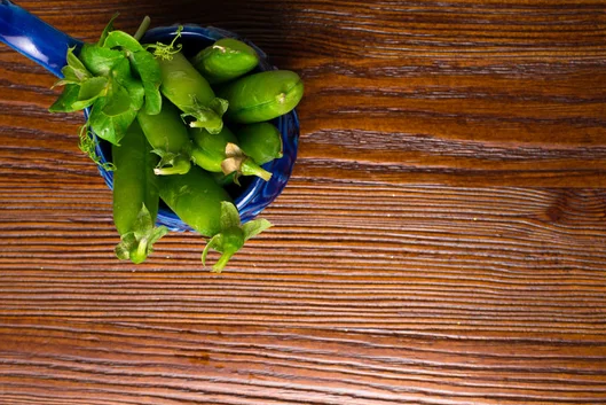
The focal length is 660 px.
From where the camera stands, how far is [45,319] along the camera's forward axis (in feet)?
2.31

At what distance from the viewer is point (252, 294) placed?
68 centimetres

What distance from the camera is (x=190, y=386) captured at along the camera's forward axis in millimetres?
698

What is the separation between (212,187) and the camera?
48 cm

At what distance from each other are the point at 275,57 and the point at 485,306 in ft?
1.08

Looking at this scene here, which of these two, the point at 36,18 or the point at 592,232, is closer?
the point at 36,18

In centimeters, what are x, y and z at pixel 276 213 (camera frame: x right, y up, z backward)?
(-3, -1, -67)

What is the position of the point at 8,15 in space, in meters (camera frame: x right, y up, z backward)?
(-0.20, 0.13, -0.44)

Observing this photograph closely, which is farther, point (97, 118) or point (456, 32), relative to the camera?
point (456, 32)

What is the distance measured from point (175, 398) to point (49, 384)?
0.14 meters

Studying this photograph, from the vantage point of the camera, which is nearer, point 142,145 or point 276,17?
point 142,145

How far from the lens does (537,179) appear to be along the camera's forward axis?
2.20ft

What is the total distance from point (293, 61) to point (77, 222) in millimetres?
280

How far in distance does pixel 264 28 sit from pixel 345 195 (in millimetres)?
185

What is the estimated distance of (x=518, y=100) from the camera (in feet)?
2.18

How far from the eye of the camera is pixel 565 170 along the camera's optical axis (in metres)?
0.67

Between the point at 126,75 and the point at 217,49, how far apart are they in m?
0.07

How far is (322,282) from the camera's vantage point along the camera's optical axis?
2.24 feet

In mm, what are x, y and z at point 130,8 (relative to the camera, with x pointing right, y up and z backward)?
(-171, 191, -652)

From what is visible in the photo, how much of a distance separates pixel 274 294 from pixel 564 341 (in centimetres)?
30

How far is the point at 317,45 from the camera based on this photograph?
655 mm
